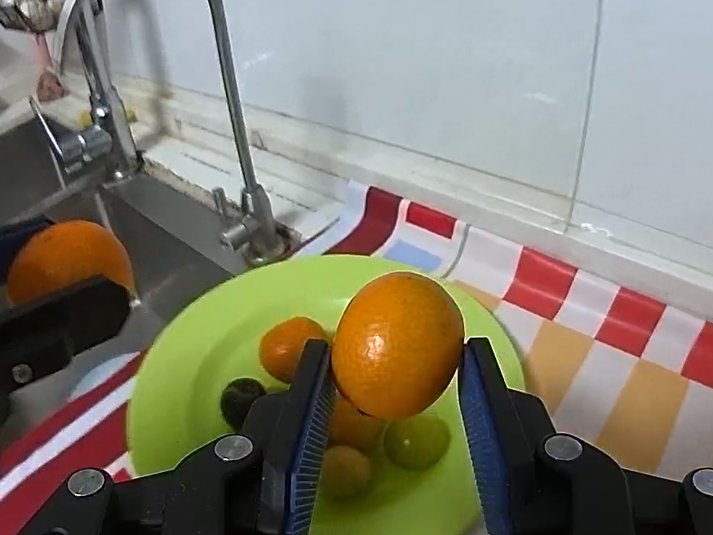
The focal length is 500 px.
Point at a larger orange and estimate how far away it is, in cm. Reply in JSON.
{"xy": [396, 351], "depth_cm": 10.9}
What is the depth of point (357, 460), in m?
0.218
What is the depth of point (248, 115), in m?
0.493
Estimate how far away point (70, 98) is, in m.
0.781
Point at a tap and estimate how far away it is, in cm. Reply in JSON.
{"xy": [250, 233], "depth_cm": 38.6}
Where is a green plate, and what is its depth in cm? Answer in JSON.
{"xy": [409, 516], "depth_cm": 20.2}
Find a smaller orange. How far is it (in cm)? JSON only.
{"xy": [282, 343], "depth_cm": 26.2}
